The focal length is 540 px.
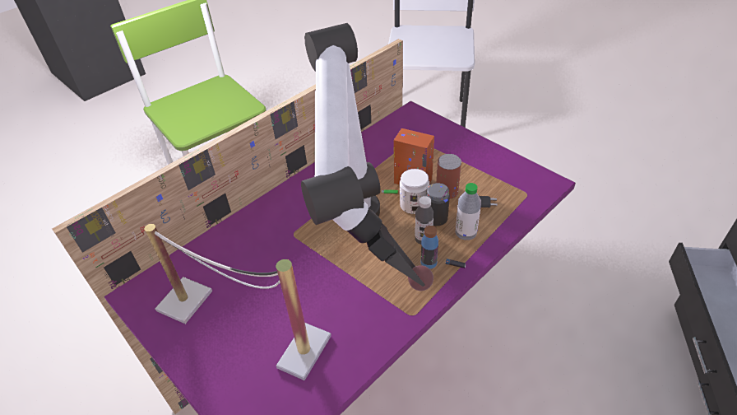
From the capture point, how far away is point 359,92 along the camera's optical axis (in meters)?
1.797

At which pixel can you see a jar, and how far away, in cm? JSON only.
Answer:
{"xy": [439, 202], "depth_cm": 143.7}

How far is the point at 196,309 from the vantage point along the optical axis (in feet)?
4.382

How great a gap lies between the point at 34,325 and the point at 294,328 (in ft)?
5.330

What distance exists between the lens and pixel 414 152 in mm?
1520

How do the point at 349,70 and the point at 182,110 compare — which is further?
the point at 182,110

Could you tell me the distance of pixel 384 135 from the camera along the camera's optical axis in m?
1.809

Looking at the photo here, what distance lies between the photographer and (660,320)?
2107 millimetres

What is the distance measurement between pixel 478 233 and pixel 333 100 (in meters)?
0.570

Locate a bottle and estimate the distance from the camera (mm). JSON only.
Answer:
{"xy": [468, 213], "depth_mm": 1394}

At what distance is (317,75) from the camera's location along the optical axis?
1.230 meters

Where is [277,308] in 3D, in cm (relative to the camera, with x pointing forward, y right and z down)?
(133.5, -22.3, 24.7)

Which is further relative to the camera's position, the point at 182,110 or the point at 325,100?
the point at 182,110

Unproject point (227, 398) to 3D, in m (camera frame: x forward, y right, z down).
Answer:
(1.174, -0.305, 0.411)

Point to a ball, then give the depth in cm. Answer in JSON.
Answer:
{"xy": [424, 277], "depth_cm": 119.4}

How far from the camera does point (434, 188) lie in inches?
57.06

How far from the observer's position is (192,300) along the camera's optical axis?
4.407 ft

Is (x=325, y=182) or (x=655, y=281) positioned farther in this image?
(x=655, y=281)

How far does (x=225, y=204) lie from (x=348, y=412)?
2.814 feet

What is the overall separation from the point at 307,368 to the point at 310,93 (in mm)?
824
